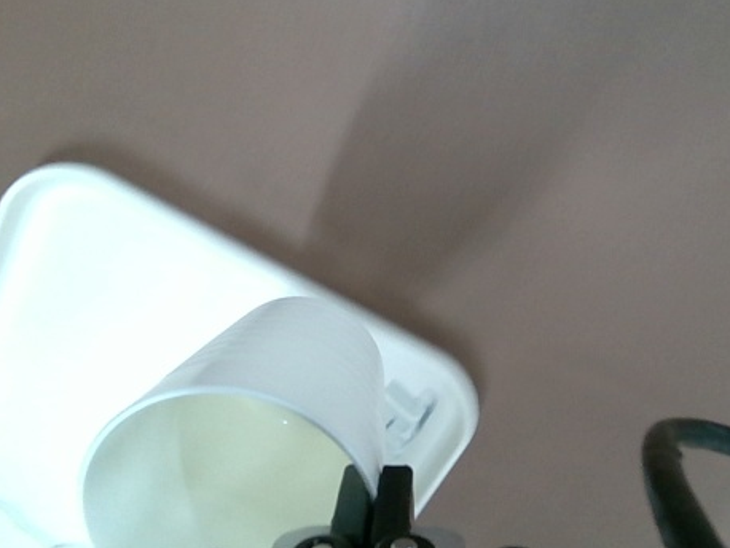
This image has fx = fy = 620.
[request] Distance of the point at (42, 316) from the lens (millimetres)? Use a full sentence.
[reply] The camera sees the point at (42, 316) at a depth of 285mm.
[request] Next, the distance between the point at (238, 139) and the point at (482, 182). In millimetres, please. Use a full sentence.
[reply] Measured in 3D, the distance from the point at (238, 139) to the point at (482, 182) is 101mm.
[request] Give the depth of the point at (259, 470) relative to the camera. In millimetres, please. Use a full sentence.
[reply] In camera coordinates, the point at (259, 470) has a depth of 205mm.
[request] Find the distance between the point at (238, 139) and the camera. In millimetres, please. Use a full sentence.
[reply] The distance between the lens and the point at (238, 139) is 256mm.
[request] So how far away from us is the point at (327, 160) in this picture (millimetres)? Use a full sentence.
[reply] The range from the camera to the point at (327, 160) is 255mm.
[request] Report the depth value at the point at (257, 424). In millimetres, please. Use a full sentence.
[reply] From the look of it, the point at (257, 424) is 213mm from the camera.
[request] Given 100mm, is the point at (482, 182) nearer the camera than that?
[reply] Nope.
